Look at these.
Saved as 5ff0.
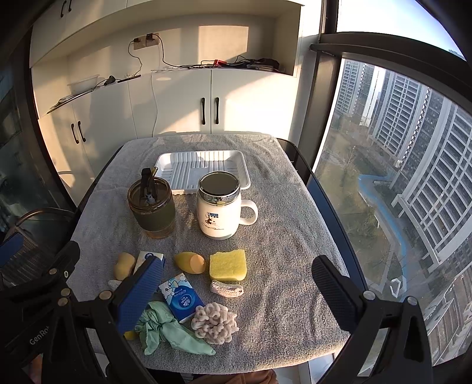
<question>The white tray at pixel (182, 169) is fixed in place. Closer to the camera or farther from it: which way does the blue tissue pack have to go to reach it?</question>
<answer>Farther</answer>
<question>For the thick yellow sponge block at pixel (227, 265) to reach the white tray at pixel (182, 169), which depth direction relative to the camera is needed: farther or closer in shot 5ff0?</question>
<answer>Farther</answer>
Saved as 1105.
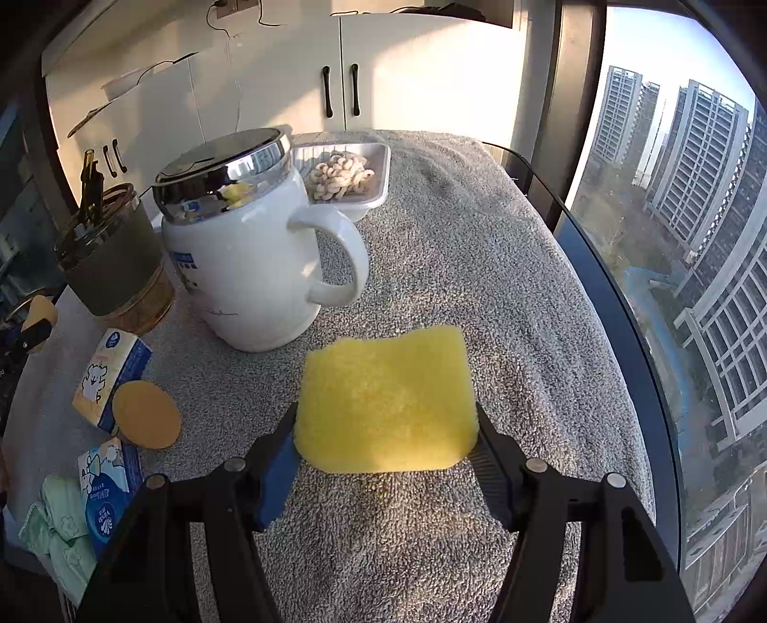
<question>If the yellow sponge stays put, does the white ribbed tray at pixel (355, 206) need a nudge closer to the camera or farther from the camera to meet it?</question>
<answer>Closer</answer>
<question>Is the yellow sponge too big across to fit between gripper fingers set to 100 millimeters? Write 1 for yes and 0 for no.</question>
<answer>0</answer>
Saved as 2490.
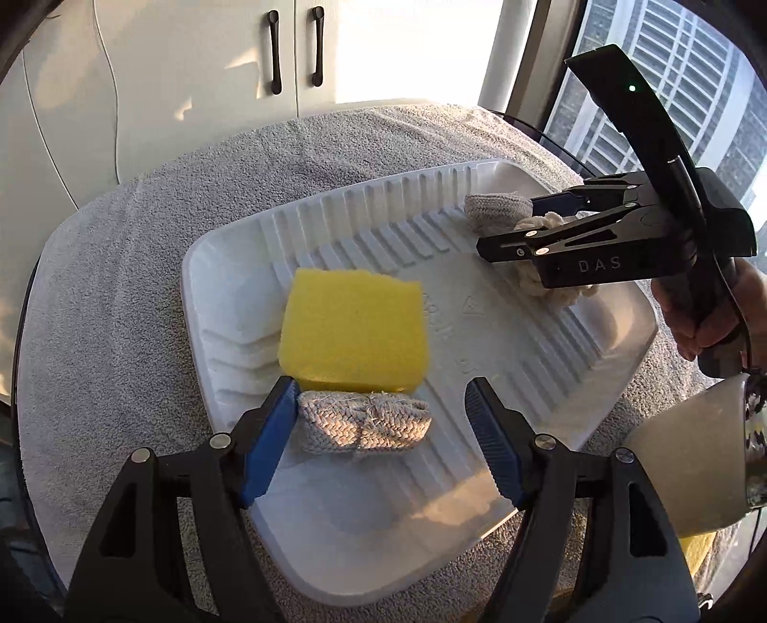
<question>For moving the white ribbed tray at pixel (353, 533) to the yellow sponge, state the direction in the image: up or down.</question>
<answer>Up</answer>
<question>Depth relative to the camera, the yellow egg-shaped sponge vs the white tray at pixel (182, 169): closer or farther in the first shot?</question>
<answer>Closer</answer>
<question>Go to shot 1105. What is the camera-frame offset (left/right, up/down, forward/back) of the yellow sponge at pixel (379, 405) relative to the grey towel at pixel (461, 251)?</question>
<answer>Left: 68 millimeters, down: 94 millimeters, back: 139 millimeters</answer>
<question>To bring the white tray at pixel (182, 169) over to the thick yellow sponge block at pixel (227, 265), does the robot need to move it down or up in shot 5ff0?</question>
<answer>Down</answer>
